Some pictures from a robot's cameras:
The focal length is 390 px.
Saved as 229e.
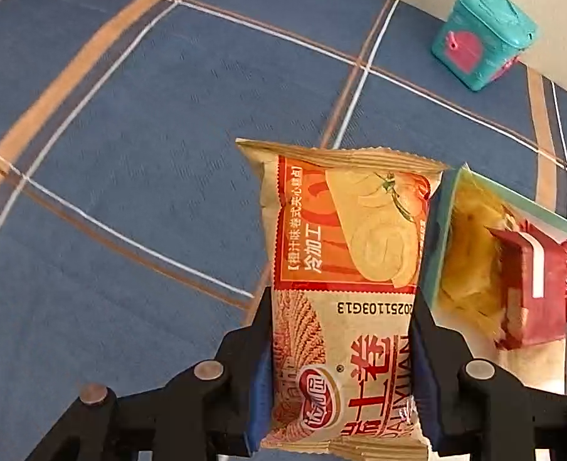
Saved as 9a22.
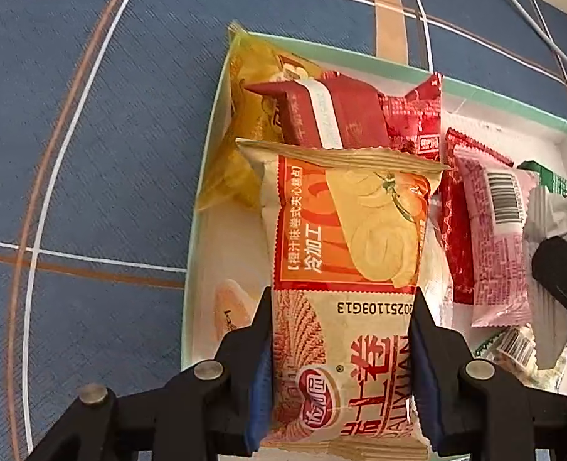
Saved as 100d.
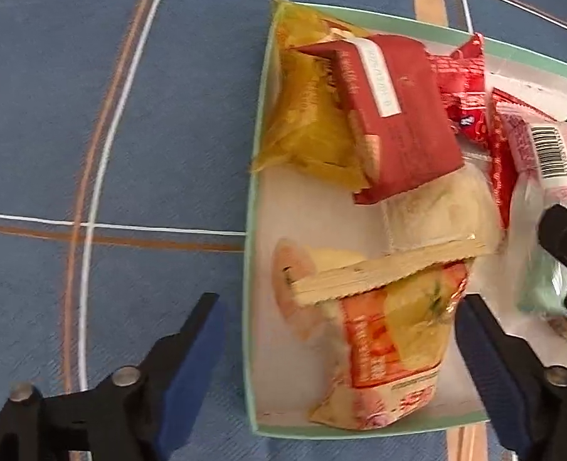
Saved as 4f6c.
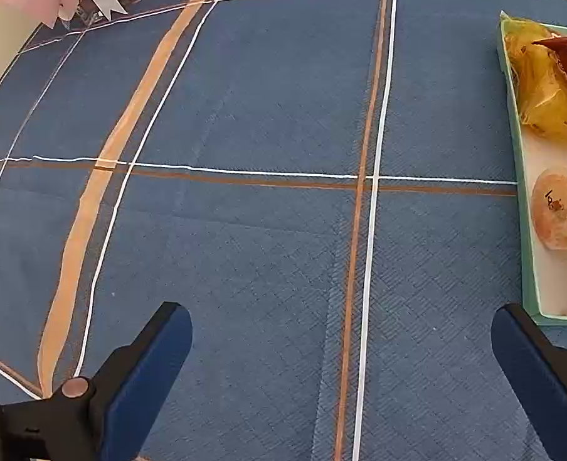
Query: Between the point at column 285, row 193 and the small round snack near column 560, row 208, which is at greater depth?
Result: point at column 285, row 193
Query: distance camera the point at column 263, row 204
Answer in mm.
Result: 256
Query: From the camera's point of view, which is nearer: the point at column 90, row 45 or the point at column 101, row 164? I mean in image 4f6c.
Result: point at column 101, row 164
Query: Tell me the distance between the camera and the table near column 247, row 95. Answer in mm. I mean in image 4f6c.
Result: 301
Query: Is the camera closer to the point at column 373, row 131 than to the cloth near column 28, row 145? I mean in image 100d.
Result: Yes
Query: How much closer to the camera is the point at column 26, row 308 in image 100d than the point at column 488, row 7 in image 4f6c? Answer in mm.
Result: 97
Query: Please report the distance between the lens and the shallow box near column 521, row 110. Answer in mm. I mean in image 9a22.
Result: 242
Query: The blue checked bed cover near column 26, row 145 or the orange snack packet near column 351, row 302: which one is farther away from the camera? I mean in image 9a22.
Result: blue checked bed cover
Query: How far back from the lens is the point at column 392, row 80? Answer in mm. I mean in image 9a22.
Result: 231
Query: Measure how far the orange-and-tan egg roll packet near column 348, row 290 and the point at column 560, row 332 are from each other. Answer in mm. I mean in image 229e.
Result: 190
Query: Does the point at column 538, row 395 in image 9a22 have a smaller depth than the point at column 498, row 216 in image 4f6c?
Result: Yes
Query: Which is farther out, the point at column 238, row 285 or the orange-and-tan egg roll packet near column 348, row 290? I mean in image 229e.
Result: point at column 238, row 285
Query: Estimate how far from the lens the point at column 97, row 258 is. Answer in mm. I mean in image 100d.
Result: 188
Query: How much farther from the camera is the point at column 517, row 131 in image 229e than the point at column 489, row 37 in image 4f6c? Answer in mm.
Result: 66
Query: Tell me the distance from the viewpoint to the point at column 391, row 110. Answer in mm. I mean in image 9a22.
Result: 180
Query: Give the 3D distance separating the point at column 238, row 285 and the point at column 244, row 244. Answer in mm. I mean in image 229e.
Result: 27
